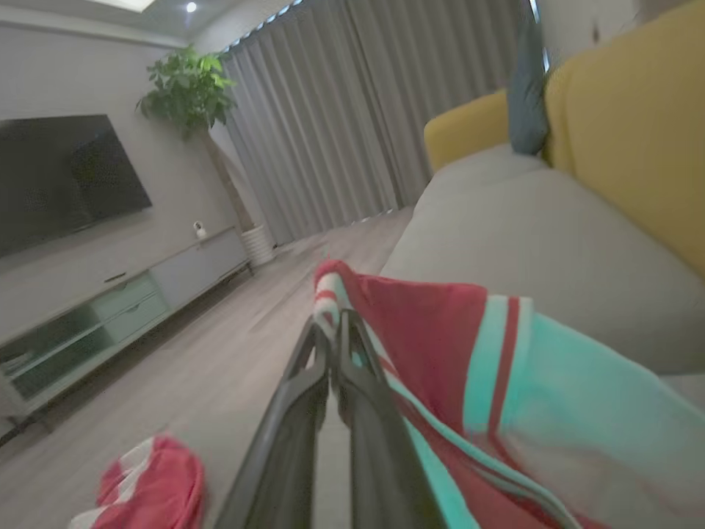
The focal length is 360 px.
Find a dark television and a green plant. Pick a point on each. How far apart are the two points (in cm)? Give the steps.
Dark television: pixel (31, 178), depth ~ 207.8 cm
Green plant: pixel (187, 100), depth ~ 305.5 cm
Difference across the image ~ 111.5 cm
Depth difference = 305.5 - 207.8 = 97.7 cm
Distance = sqrt(difference across the image**2 + depth difference**2) = sqrt(111.5**2 + 97.7**2) = 148.2 cm
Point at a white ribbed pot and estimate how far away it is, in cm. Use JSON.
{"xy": [259, 247], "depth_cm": 352.7}
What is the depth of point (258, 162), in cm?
396.3
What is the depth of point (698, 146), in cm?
45.3
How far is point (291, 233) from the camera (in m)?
4.184
